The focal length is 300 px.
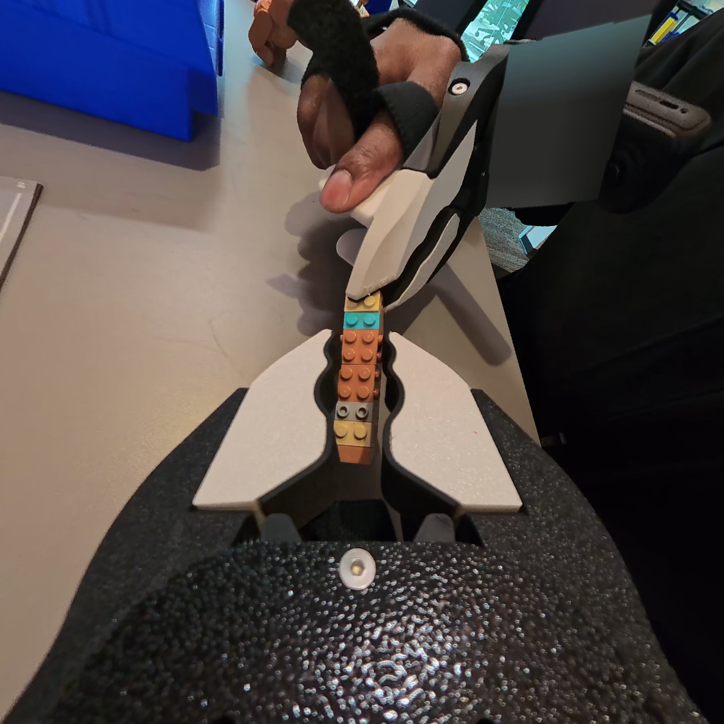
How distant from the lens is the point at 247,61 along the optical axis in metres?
0.319

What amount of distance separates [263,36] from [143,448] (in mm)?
402

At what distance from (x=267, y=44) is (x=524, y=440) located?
0.442 metres

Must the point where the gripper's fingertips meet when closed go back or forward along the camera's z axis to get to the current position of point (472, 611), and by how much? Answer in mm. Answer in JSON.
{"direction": "back", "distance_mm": 98}

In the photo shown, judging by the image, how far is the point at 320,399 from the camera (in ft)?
0.304

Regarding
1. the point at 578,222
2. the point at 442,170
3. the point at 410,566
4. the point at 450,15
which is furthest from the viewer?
the point at 450,15

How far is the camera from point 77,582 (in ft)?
0.351

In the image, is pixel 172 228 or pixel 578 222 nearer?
pixel 172 228

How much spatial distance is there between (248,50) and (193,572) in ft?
1.571

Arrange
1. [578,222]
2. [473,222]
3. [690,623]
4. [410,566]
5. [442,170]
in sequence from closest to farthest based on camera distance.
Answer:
[410,566] < [442,170] < [690,623] < [578,222] < [473,222]

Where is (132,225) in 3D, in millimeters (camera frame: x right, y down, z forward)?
(-136, -81, 180)

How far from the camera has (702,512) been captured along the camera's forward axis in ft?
0.515

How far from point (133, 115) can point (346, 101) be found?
179 mm

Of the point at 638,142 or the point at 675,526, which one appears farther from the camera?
the point at 675,526

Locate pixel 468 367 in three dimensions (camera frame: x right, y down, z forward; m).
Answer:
(0.082, 0.004, 0.233)

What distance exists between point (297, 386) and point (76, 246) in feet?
0.537

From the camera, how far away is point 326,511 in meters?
0.148

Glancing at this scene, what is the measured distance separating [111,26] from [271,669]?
0.286 metres

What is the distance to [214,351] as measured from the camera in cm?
16.4

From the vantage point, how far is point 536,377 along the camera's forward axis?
0.255m

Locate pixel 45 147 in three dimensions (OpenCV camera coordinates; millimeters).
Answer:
(-189, -128, 182)

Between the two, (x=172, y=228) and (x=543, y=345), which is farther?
(x=543, y=345)

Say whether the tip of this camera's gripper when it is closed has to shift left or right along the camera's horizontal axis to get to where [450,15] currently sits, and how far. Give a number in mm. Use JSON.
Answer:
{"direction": "right", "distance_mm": 198}

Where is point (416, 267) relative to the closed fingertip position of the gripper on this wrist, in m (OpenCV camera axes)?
(0.029, -0.038, 0.016)

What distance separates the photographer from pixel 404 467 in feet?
0.228

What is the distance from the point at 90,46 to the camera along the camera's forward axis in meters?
0.173

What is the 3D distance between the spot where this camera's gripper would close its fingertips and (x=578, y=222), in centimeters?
23.7
